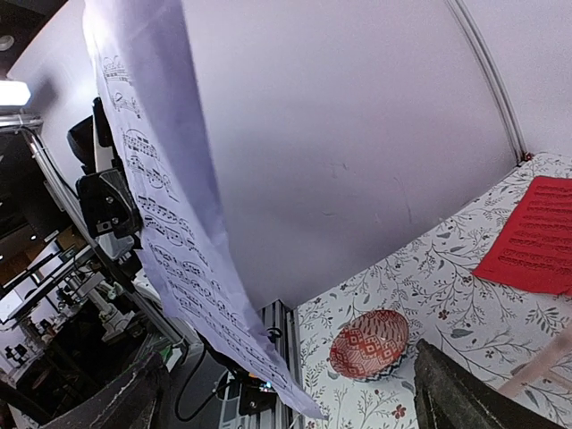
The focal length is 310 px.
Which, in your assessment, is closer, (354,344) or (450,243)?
(354,344)

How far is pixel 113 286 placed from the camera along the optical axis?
112.2 centimetres

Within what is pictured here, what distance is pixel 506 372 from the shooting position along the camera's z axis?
257 mm

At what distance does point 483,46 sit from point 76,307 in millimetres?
4124

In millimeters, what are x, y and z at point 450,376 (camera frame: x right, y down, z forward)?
(43, 43, 65)

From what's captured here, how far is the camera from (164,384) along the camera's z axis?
0.07m

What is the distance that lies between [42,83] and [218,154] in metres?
0.52

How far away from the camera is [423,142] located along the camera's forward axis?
0.63 meters

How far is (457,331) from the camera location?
357mm

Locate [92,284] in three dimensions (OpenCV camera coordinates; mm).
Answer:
(-563, 207, 741)

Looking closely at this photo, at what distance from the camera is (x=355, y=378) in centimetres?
33.8

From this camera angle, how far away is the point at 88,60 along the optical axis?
538 mm

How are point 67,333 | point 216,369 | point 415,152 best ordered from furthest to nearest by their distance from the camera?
point 67,333 > point 415,152 > point 216,369

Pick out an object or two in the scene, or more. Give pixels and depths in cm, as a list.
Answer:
- red page (532, 236): 39.1 cm

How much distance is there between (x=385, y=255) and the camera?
27.85 inches

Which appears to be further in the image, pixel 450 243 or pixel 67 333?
pixel 67 333

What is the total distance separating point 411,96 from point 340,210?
30.3 cm

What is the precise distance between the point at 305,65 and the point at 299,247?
39.7 cm
